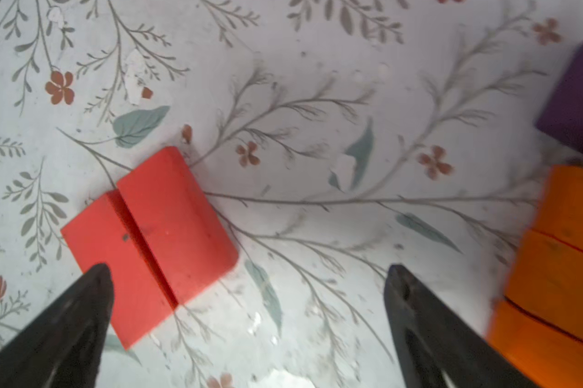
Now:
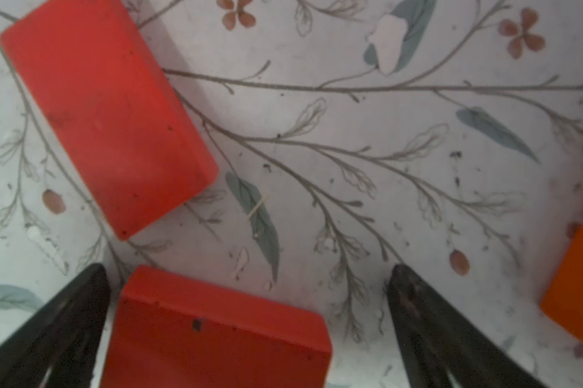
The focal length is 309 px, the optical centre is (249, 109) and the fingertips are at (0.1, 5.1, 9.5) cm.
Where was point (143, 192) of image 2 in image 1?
[193, 274]
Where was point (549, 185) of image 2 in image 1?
[471, 268]
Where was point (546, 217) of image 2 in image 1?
[472, 292]
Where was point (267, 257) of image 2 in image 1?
[274, 319]
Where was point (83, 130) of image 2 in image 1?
[159, 236]
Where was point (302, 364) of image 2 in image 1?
out of view
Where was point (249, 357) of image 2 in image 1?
out of view
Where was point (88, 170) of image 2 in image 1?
[161, 260]
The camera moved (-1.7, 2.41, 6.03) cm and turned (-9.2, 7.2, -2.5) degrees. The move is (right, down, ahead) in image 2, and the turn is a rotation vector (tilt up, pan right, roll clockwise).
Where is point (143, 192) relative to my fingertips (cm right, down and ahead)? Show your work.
Same point in image 1: (193, 274)
Lens distortion: small, but non-square pixels can throw off triangulation
Depth by eye: about 8.1 cm
Right of the camera = (x - centre x) * depth / focal length = (143 - 249) * 8.1 / 309 = -2.8 cm
Down from the camera = (y - centre y) * depth / focal length = (192 - 109) * 8.1 / 309 = 2.2 cm
Offset = (right, down, depth) - fingertips = (-2.8, 2.2, 8.1) - (0.1, 5.1, 9.5) = (-2.9, -2.9, -1.4) cm
If I closed now, would that point be between the fingertips? no
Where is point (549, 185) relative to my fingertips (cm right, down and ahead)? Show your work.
Same point in image 1: (471, 268)
Lens distortion: small
Without the rotation = (471, 268) rotated by (9.2, -7.2, 2.5) degrees = (400, 208)
Parallax in x = 400 - 549 = -149 px
Pixels from centre = 400 - 249 = 151 px
Depth = (focal length * move right - pixels from centre * move ahead) / parallax = (309 * (-1.7) - 151 * 6.03) / (-149) = (-525.3 - 910.53) / (-149) = -1435.83 / (-149) = 9.6 cm
Right of the camera: about 9.3 cm
Down from the camera: about 2.2 cm
Offset = (right, down, depth) - fingertips = (9.3, 2.2, 9.6) - (0.1, 5.1, 9.5) = (9.2, -2.9, 0.1) cm
If I closed now, would that point be between the fingertips? no
